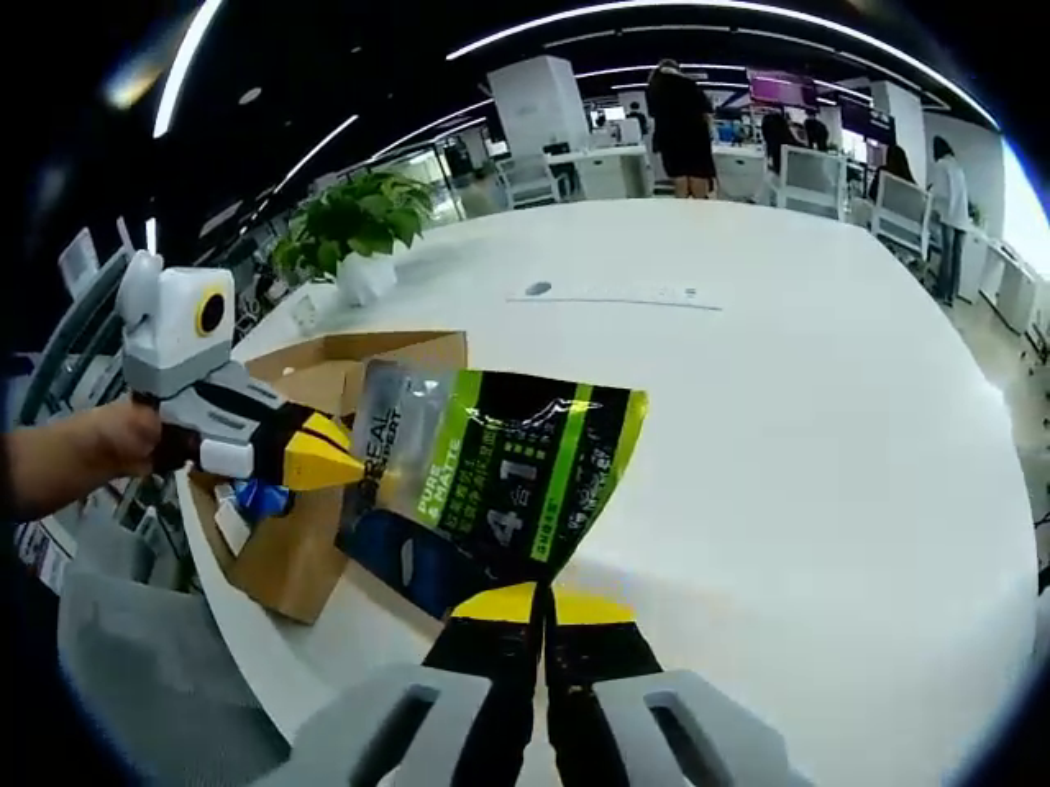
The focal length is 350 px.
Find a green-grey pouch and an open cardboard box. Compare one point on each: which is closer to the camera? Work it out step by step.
Green-grey pouch: at (493, 484), depth ≈ 14.1 cm
Open cardboard box: at (312, 541), depth ≈ 21.4 cm
Compare the depths: 14.1 < 21.4
Answer: green-grey pouch
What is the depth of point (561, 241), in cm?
62.1
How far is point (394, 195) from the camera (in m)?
0.56
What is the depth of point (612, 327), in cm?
36.6
